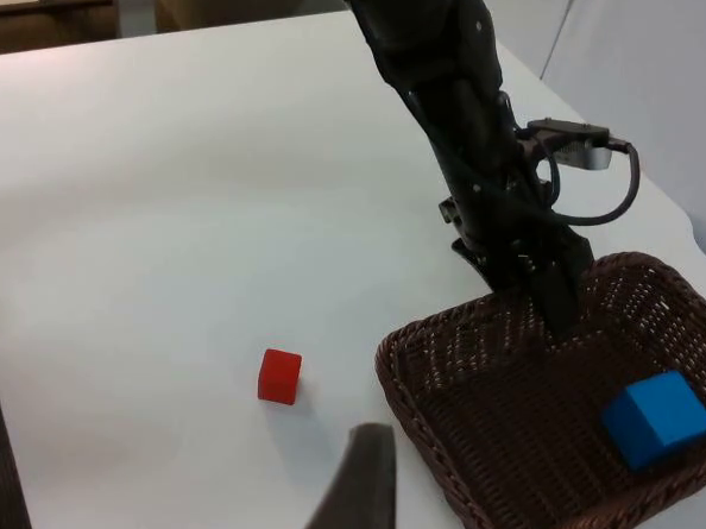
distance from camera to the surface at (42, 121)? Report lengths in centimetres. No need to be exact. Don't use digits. seventy-six centimetres
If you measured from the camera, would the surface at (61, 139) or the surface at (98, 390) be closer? the surface at (98, 390)
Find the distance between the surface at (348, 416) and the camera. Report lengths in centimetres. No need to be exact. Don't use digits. fifty-eight centimetres
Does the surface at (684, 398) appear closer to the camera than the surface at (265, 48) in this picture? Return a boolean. true
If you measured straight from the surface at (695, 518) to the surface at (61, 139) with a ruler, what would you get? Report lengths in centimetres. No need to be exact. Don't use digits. sixty-seven centimetres
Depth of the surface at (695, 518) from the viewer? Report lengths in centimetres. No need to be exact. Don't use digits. fifty-six centimetres
